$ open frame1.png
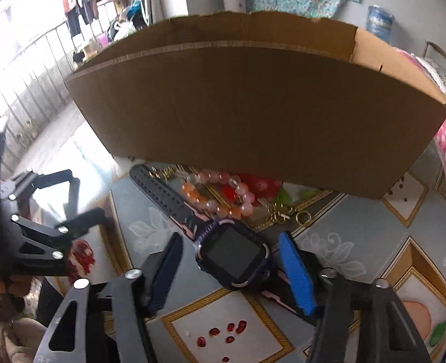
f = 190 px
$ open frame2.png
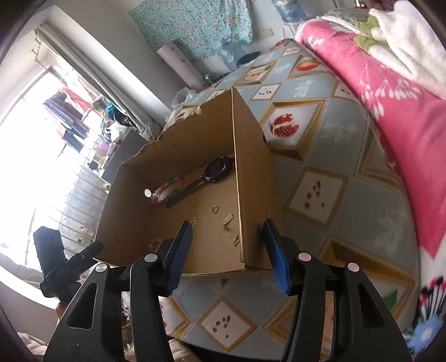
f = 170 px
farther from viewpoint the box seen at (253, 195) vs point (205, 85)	point (205, 85)
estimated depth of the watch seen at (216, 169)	29.7 cm
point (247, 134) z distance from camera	18.6 cm
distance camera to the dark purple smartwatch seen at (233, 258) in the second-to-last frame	11.3 cm
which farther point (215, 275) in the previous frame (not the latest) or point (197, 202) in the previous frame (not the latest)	point (197, 202) in the previous frame (not the latest)
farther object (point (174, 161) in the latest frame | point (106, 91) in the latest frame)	point (106, 91) in the latest frame
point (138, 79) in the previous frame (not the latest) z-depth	9.4 cm
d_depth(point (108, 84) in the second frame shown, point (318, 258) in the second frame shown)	107.3 cm
